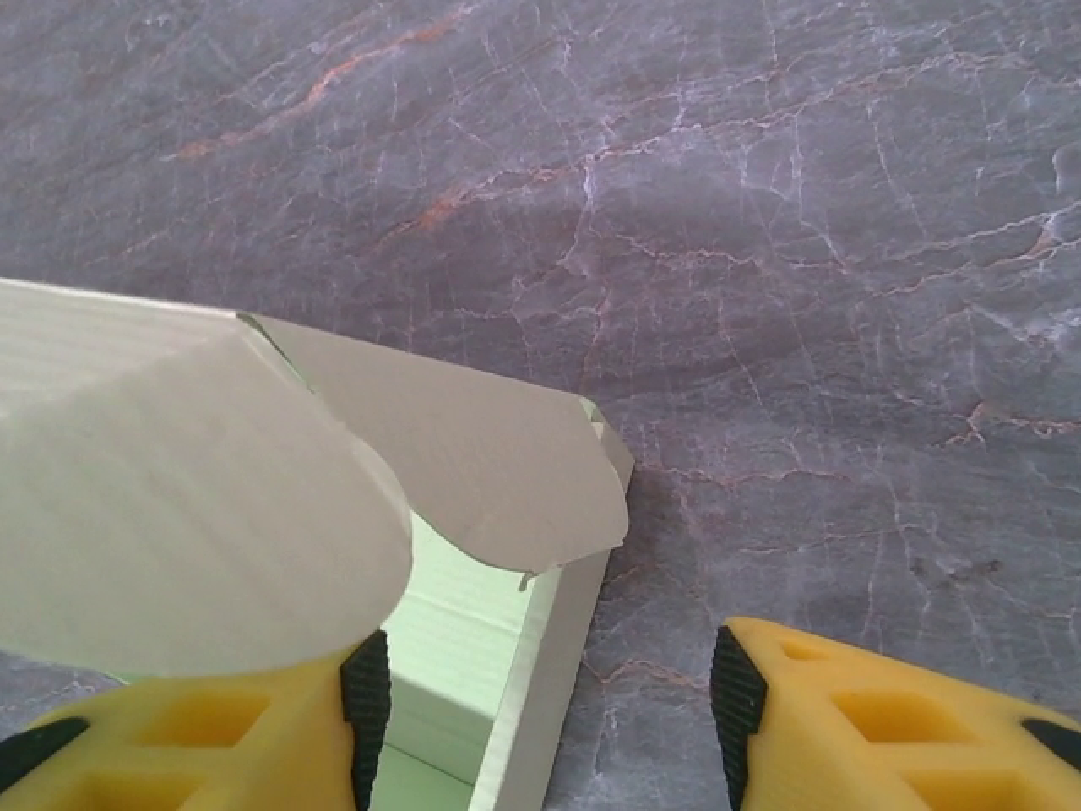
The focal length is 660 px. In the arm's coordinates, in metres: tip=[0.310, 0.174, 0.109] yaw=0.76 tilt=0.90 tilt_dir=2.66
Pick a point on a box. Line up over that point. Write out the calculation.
Box: at (245, 490)
Where the gripper would land: (684, 655)
Gap right in the image ≈ -0.013 m
Gap up in the image ≈ 0.014 m
Image right, in the arm's axes = (cos(yaw), sin(yaw)) = (cos(0.76), sin(0.76)) = (0.725, 0.689)
Image up, in the arm's axes = (-sin(yaw), cos(yaw)) = (-0.689, 0.725)
Move = gap right · image right + gap up · image up = -0.013 · (0.725, 0.689) + 0.014 · (-0.689, 0.725) = (-0.019, 0.001) m
Goal = tip + move = (0.310, 0.174) + (-0.019, 0.001) = (0.291, 0.175) m
Length of the move = √((-0.019)² + 0.001²) = 0.019 m
Lined up to begin with (within 0.02 m)? 0.019 < 0.02, so yes
